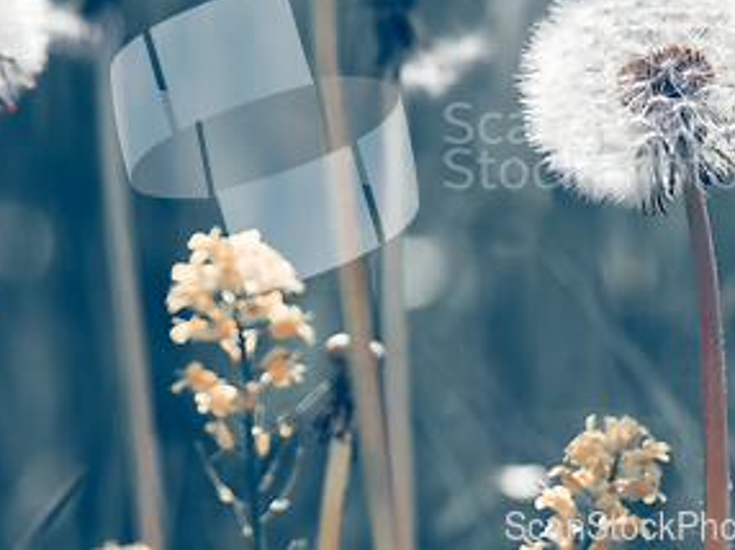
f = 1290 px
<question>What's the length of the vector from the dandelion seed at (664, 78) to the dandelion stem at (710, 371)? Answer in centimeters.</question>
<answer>It's about 4.1 centimeters.</answer>
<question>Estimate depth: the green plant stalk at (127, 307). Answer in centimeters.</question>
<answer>Somewhere near 23.6 centimeters.</answer>
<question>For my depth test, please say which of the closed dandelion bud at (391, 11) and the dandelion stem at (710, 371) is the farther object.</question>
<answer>The closed dandelion bud, it's more distant.</answer>
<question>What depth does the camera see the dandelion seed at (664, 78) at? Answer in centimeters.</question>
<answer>Depth: 18.4 centimeters.</answer>
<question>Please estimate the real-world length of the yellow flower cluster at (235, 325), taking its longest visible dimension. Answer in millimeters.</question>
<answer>34 millimeters.</answer>
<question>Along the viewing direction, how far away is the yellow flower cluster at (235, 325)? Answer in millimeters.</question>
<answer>Estimated at 199 millimeters.</answer>
